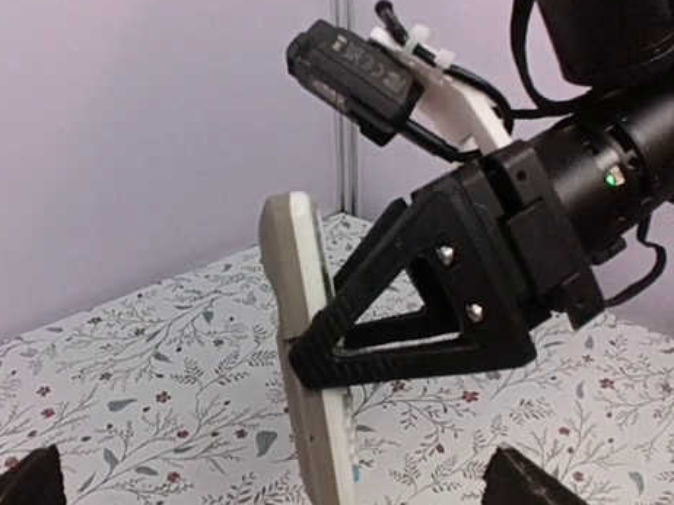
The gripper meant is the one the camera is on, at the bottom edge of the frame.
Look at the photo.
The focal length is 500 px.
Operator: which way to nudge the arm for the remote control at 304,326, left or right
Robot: right
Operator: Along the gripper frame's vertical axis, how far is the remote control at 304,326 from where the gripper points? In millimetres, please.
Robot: down by 22
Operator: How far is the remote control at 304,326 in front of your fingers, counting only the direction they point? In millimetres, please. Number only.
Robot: 85
